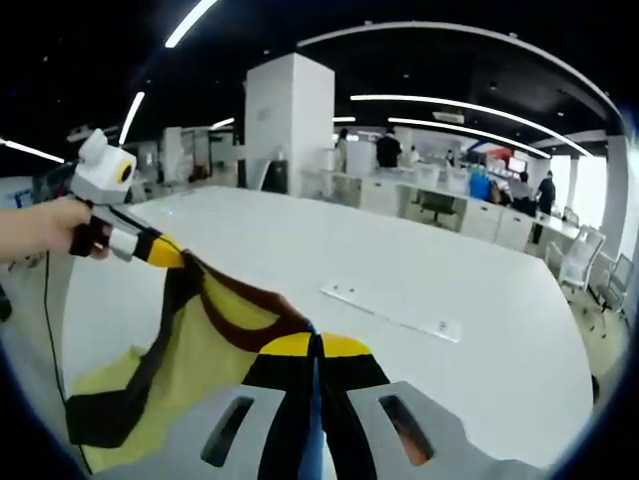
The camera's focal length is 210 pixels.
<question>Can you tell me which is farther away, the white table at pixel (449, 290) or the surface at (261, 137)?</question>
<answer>surface at (261, 137)</answer>
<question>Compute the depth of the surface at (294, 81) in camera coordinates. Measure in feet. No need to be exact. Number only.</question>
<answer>8</answer>
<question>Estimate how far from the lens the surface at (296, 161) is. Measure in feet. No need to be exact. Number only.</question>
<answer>9</answer>
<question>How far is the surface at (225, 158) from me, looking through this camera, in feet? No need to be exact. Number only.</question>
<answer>23</answer>
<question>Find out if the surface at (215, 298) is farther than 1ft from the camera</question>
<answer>No</answer>
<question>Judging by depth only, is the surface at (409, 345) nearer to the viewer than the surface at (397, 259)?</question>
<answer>Yes</answer>
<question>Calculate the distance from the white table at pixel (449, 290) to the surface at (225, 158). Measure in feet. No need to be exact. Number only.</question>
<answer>27</answer>
